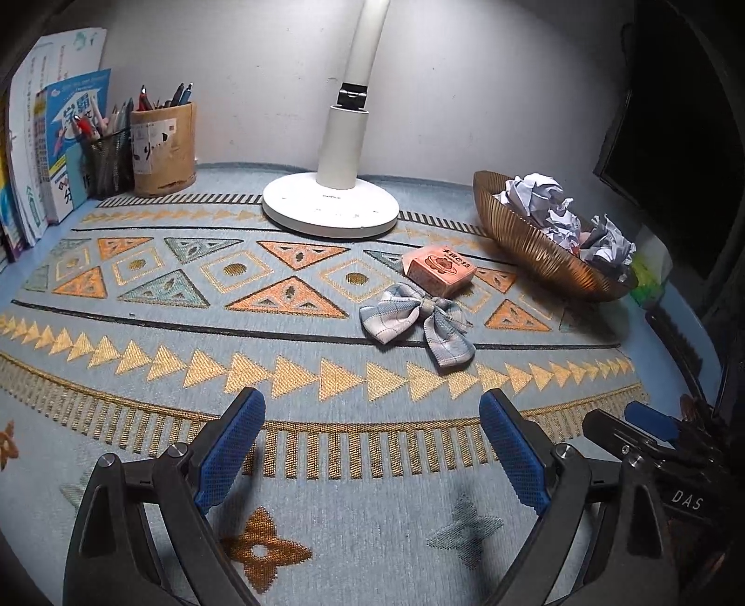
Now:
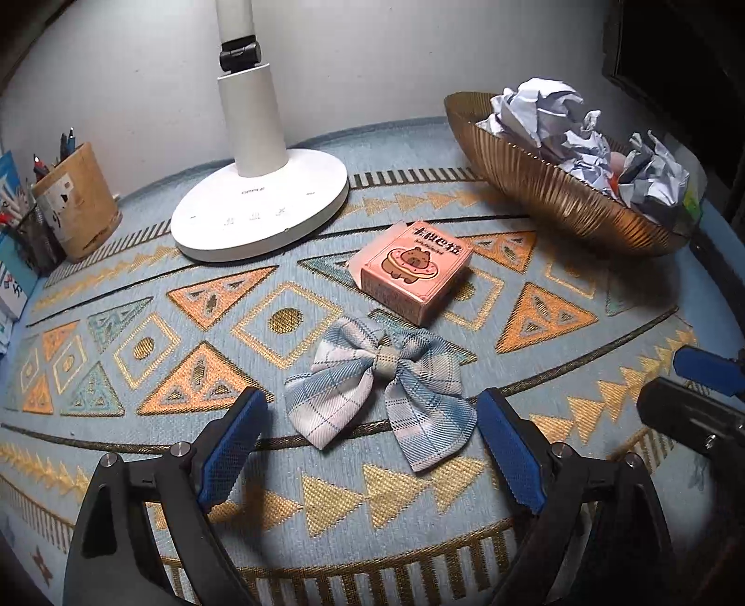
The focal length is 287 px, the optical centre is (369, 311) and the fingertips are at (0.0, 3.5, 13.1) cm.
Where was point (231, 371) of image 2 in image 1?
[317, 296]
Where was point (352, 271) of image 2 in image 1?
[404, 262]
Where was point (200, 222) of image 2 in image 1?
[292, 204]
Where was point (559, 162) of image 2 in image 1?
[540, 228]
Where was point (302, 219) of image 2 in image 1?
[370, 225]
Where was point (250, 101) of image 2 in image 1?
[348, 133]
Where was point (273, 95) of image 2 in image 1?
[363, 135]
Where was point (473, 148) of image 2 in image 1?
[487, 210]
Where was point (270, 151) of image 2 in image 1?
[350, 174]
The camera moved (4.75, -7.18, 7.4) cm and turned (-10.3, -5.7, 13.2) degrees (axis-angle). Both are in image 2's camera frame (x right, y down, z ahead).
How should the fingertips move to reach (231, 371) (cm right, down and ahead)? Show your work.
In image 1: (317, 296)
Lens distortion: large, but it has little effect on this depth
With the camera's turn undone = (317, 296) rotated by (10.3, 5.7, -13.2) degrees = (337, 253)
Shift in y = 253 - 371 = -118 px
Pixels from centre = 253 - 311 = -58 px
Depth = (focal length * move down - pixels from centre * move ahead) / shift = (287 * (-7.18) - (-58) * 7.4) / (-118) = (-2060.66 - (-429.2)) / (-118) = -1631.46 / (-118) = 13.8 cm
Right of the camera: about -7.4 cm
Down from the camera: about 3.2 cm
Offset = (right, down, depth) - fingertips = (-7.4, 3.2, 13.8) - (0.0, 3.5, 13.1) = (-7.4, -0.3, 0.7) cm
Is that point where the fingertips would close? no
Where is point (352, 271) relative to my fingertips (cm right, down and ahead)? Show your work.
In image 1: (404, 262)
Lens distortion: small
With the camera's turn undone = (404, 262) rotated by (10.3, 5.7, -13.2) degrees = (417, 195)
Shift in y = 195 - 271 = -76 px
Pixels from centre = 195 - 311 = -116 px
Depth = (focal length * move down - pixels from centre * move ahead) / shift = (287 * (-7.18) - (-116) * 7.4) / (-76) = (-2060.66 - (-858.4)) / (-76) = -1202.26 / (-76) = 15.8 cm
Right of the camera = (x - centre x) * depth / focal length = (352 - 369) * 15.8 / 287 = -0.9 cm
Down from the camera = (y - centre y) * depth / focal length = (271 - 311) * 15.8 / 287 = -2.2 cm
Offset = (right, down, depth) - fingertips = (-0.9, -2.2, 15.8) - (0.0, 3.5, 13.1) = (-0.9, -5.7, 2.7) cm
Is that point where the fingertips would close? no
